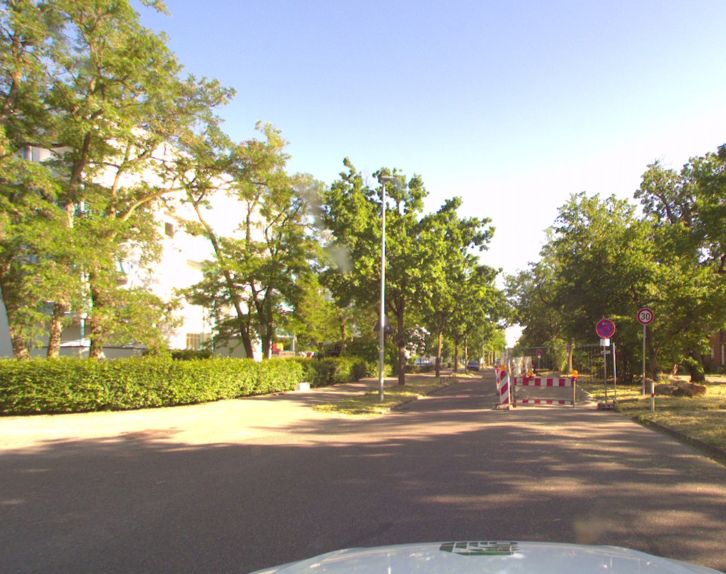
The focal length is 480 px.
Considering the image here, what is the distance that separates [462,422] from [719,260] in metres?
24.4

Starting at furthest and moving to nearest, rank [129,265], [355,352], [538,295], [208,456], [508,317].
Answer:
1. [508,317]
2. [538,295]
3. [355,352]
4. [129,265]
5. [208,456]

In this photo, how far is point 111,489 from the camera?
6.65 metres

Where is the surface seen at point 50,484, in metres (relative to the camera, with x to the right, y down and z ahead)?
(-4.02, 2.64, 7.15)

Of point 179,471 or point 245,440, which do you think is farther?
point 245,440

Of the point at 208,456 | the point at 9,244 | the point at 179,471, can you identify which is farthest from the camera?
the point at 9,244

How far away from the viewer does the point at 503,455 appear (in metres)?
7.12

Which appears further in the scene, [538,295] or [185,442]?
[538,295]

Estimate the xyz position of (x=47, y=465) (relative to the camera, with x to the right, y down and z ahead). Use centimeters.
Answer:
(-501, 295, 888)

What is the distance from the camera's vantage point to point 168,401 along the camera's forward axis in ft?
55.1

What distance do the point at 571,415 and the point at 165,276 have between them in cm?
3383

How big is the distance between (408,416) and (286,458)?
650 cm

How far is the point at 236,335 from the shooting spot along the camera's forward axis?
30036mm

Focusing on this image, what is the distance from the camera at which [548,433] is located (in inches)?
353

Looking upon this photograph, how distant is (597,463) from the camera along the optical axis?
6.16 m

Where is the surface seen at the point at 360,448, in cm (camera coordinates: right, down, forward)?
(-1, 291, 872)

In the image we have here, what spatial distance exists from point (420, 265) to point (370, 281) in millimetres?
3800

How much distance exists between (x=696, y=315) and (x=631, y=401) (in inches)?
337

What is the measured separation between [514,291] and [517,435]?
43870 millimetres

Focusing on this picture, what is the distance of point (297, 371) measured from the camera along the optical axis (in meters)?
24.2

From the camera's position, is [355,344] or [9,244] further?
[355,344]

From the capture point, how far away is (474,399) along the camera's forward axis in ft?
63.2

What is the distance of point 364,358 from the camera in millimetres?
39717
